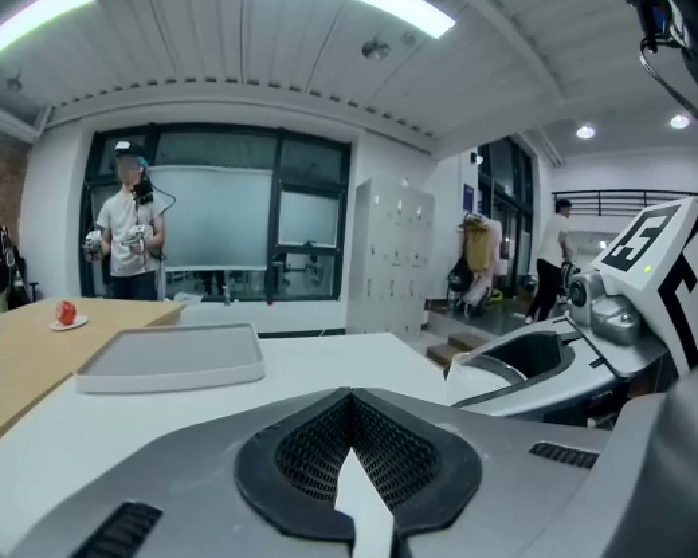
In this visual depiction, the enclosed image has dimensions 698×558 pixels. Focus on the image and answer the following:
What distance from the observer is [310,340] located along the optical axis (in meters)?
0.55

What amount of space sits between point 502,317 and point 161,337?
11.415ft

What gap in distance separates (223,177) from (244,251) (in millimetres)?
940

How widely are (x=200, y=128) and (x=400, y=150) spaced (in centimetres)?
261.7

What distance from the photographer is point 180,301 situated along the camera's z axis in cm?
189.8

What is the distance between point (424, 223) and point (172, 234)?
2.98 metres

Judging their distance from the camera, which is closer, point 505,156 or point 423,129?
point 423,129

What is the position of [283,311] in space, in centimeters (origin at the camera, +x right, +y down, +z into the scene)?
(-74.5, 37.4, 223.3)

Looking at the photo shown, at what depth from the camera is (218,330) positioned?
49.4 cm

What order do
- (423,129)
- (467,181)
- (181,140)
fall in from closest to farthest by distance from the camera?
(181,140) → (423,129) → (467,181)

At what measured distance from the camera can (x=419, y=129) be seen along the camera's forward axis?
241.8 cm

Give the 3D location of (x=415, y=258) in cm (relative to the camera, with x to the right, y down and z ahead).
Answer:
(77.4, -24.6, 230.0)

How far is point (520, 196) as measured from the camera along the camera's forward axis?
4422 millimetres

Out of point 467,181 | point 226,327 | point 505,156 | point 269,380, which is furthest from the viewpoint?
point 505,156

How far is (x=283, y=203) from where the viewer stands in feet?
7.86

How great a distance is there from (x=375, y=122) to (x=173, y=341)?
2.94 meters

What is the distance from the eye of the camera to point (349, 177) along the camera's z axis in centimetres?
254.9

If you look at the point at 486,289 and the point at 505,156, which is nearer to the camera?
the point at 486,289

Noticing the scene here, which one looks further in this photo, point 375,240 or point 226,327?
point 375,240

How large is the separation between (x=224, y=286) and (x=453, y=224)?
10.960 feet

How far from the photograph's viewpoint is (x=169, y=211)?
1.86m

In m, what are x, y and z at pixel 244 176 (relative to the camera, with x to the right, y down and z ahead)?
(-1.248, -1.252, 2.158)

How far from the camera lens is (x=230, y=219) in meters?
2.17
